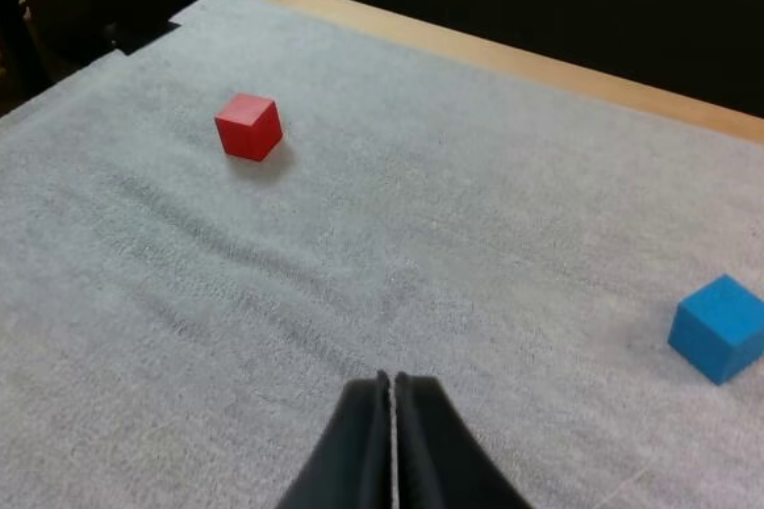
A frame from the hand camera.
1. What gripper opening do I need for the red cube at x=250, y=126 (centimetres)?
6.0 cm
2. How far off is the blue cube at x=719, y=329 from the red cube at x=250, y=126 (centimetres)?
37.9 cm
